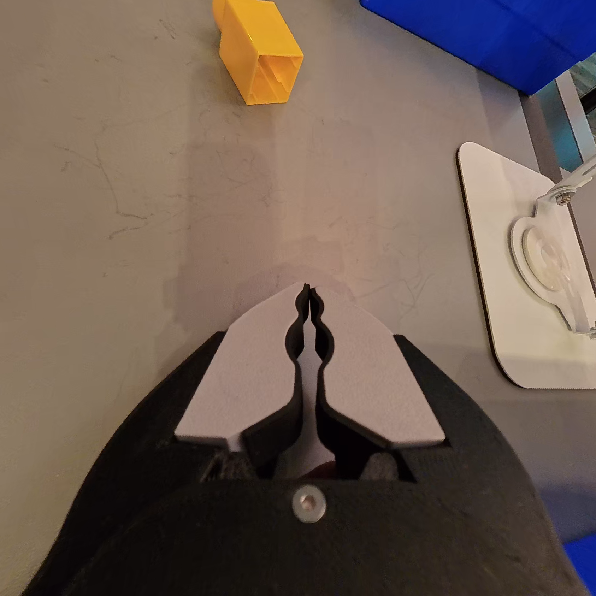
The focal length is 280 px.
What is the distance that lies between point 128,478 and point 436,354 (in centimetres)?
17.8

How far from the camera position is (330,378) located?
7.9 centimetres

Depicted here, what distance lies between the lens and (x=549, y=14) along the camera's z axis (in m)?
0.272

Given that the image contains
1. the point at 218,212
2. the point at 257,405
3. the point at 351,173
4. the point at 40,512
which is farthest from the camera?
the point at 351,173

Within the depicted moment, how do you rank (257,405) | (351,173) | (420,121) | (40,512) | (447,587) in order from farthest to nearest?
1. (420,121)
2. (351,173)
3. (40,512)
4. (257,405)
5. (447,587)

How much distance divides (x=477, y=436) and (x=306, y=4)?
1.060ft

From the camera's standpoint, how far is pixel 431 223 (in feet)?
0.720

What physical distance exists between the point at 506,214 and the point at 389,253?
0.499 feet

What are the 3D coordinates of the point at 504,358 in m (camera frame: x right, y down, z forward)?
(0.152, 0.045, 0.202)

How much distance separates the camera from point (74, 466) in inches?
4.10

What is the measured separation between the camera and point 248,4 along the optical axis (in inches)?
6.42

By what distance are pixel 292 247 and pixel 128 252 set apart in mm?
81

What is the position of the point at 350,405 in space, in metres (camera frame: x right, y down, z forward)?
(0.014, 0.027, 0.071)

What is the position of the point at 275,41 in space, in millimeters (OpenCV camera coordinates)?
(-12, -143, 163)

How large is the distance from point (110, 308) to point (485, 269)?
253 millimetres

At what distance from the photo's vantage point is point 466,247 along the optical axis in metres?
0.228

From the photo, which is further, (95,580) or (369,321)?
(369,321)

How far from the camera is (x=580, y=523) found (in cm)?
18.8

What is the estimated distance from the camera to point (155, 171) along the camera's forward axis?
14.8 centimetres

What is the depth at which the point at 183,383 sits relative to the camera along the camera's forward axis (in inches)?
3.08

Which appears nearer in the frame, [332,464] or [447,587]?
[447,587]

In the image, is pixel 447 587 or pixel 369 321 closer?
pixel 447 587

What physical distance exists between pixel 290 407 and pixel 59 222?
0.128m
